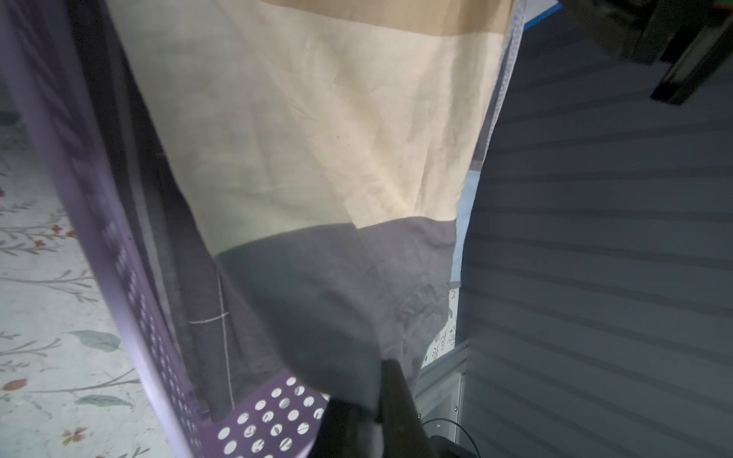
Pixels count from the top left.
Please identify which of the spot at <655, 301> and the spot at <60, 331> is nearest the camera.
The spot at <60, 331>
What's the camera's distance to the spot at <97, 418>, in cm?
16.7 cm
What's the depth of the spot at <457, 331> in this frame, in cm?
56.5 cm
